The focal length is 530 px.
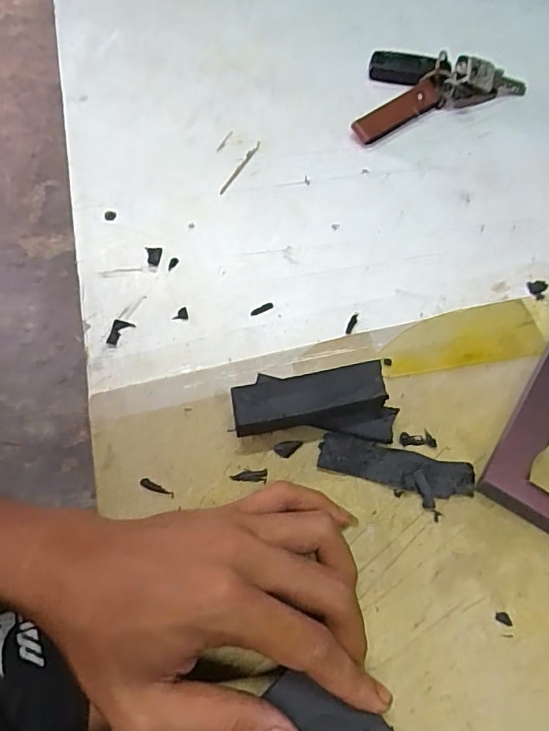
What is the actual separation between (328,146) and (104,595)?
354 millimetres

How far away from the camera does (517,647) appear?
249mm

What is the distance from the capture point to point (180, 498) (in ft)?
0.939

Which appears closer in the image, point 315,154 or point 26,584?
point 26,584

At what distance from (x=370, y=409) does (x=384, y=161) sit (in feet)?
0.706

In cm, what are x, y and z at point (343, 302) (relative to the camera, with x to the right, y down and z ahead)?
(4.5, -4.2, 34.7)

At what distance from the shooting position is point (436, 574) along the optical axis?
0.874ft

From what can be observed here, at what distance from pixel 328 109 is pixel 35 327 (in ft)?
3.127

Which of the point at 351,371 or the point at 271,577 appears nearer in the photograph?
the point at 271,577

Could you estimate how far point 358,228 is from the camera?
37.8 centimetres

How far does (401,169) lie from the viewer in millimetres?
404

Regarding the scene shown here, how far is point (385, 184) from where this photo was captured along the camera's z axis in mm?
398

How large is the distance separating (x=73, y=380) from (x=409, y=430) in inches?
36.70

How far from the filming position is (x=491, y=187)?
15.39 inches

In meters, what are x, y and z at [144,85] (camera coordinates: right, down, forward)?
(-0.116, -0.251, 0.473)

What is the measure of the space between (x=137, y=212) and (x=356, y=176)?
0.168 m

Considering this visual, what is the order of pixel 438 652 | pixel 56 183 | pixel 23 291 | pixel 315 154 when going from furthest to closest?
1. pixel 56 183
2. pixel 23 291
3. pixel 315 154
4. pixel 438 652

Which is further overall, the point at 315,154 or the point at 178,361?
the point at 315,154

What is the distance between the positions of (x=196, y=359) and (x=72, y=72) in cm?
34.7

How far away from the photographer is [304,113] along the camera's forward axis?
43.3 centimetres

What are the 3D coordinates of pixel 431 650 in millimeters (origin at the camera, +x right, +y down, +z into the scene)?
(74, 135, 250)

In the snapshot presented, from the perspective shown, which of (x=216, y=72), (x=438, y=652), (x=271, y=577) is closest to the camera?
(x=271, y=577)

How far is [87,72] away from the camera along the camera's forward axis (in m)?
0.485
